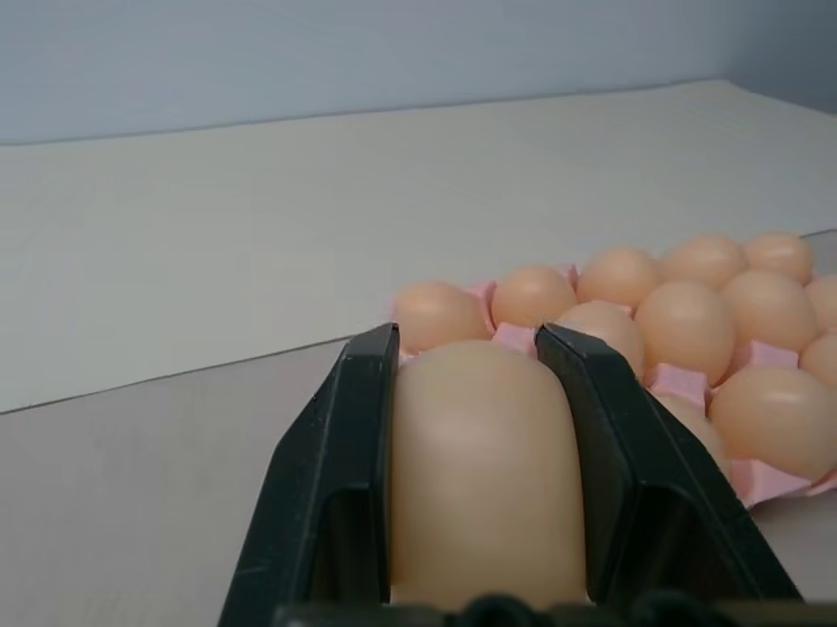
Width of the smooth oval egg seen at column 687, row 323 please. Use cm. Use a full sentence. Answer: Side to side, the width of the smooth oval egg seen at column 687, row 323 is about 3.8 cm.
